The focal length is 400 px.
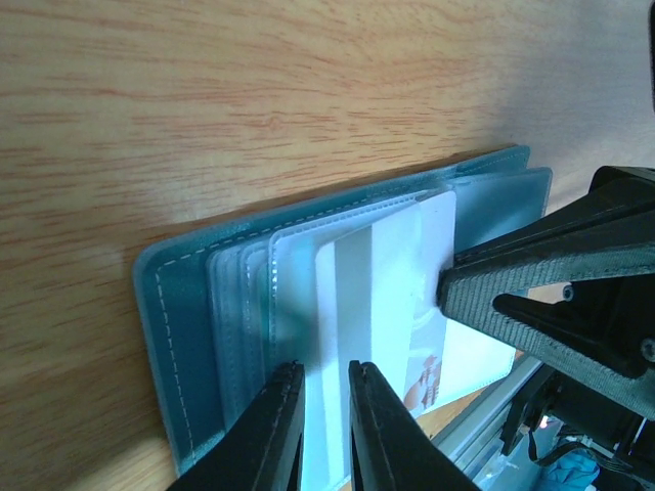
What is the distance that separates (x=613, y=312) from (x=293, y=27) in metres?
0.131

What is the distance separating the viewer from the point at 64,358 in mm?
67

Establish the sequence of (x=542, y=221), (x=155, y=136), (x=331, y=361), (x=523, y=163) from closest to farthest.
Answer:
(x=155, y=136) < (x=331, y=361) < (x=542, y=221) < (x=523, y=163)

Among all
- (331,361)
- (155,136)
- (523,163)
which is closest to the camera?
(155,136)

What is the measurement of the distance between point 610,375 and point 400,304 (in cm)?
7.0

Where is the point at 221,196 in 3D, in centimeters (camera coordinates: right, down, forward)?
(-2.0, -0.9, 7.7)

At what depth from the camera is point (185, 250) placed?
0.073 metres

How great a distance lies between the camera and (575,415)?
1.203 feet

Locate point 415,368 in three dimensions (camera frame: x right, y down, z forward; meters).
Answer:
(0.031, 0.044, 0.138)

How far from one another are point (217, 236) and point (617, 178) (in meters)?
0.152

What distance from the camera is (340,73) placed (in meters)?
0.086

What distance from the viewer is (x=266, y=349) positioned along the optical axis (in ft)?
0.295

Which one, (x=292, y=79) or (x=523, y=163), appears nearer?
(x=292, y=79)

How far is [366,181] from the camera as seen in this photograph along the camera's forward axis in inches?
4.13

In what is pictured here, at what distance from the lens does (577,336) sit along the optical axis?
131 millimetres

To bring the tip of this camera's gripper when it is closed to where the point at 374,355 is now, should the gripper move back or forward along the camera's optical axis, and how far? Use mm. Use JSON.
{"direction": "forward", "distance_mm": 24}

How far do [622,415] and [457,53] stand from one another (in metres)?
0.380

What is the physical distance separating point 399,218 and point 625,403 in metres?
0.096

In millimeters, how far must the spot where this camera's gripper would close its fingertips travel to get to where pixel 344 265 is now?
29

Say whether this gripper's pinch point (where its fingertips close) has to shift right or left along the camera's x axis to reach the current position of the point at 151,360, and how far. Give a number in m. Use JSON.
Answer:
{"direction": "left", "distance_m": 0.034}

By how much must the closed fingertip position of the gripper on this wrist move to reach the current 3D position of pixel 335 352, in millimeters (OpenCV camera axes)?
(2, -5, 11)

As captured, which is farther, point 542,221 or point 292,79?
point 542,221

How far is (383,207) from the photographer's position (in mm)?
102

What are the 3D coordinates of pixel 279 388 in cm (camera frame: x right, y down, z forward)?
(-0.9, 2.8, 7.8)

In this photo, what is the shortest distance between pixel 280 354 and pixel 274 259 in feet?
0.081

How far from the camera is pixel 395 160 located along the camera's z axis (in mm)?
110

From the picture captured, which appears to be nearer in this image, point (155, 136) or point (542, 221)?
point (155, 136)
